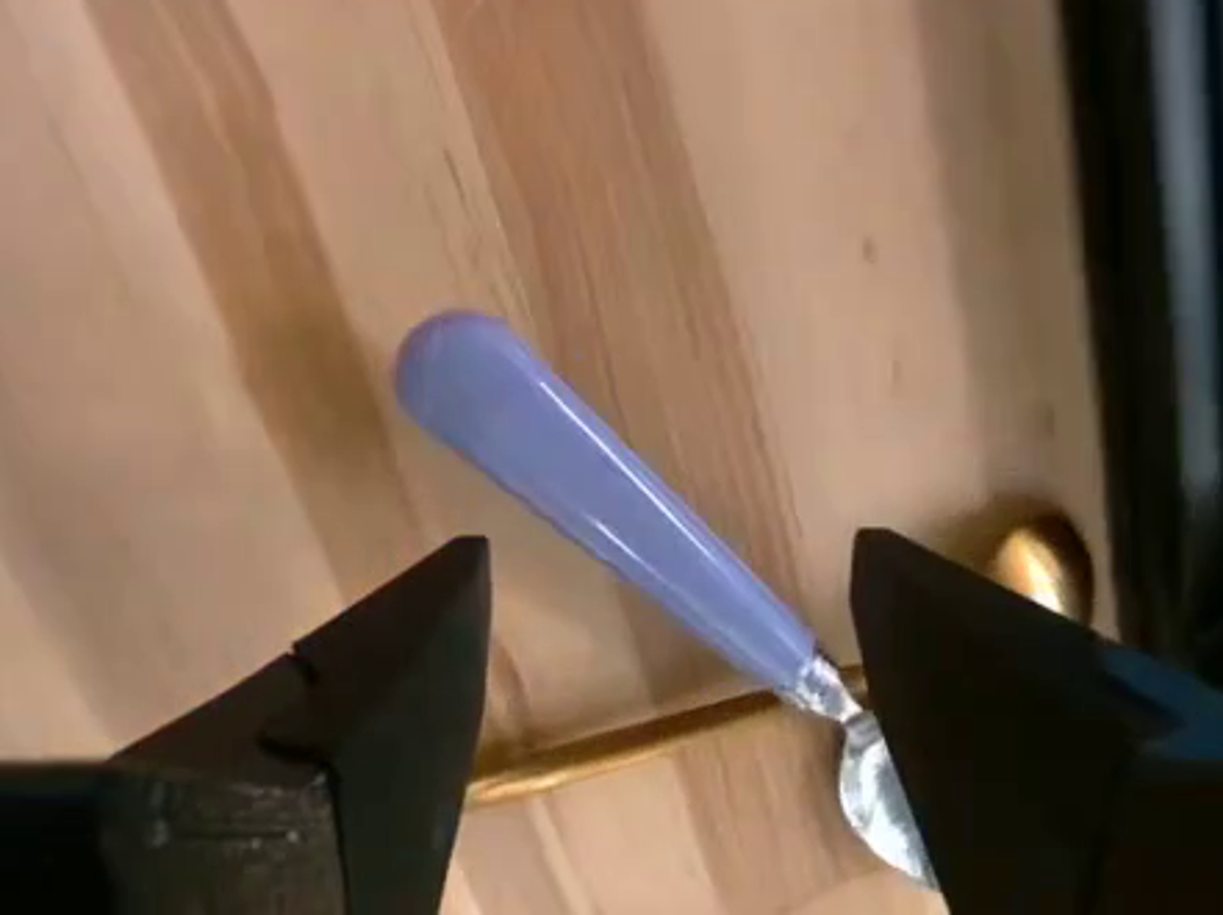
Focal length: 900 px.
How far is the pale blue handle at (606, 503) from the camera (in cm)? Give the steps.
Actual size: about 1.6 cm
Endpoints: (574, 540), (643, 463)
Apparent size = sqrt((643 - 574)^2 + (540 - 463)^2) = 103 px
Distance from the camera = focal length * actual size / apparent size = 900 * 1.6 / 103 = 14.0 cm
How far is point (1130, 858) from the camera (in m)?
0.059
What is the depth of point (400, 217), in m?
0.131
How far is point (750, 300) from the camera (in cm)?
14.6
